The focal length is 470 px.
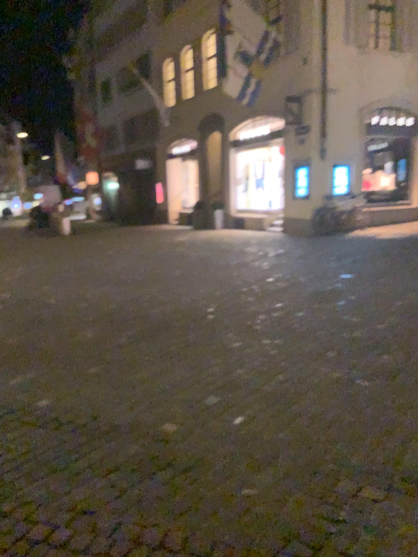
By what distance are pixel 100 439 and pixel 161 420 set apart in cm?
41

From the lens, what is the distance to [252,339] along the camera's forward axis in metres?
4.54

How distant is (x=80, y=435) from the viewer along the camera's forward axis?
9.72 feet

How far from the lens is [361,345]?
428 centimetres

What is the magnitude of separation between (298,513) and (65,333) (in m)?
3.43

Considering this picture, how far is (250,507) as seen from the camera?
7.35ft

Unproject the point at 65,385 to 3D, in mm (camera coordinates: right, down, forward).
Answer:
(-1130, 893, 3725)

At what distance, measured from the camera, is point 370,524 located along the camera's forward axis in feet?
6.88

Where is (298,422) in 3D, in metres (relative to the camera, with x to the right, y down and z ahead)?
(0.58, 0.96, 3.00)

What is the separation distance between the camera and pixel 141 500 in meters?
2.32

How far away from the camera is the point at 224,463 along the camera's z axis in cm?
259

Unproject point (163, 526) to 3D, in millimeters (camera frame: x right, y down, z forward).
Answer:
(-203, 1153, 2133)

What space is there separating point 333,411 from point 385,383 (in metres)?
0.64

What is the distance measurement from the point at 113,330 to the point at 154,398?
1703mm

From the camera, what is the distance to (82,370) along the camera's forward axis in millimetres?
4004

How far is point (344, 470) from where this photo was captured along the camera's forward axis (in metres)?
2.50

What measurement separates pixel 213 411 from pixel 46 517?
1.27 metres
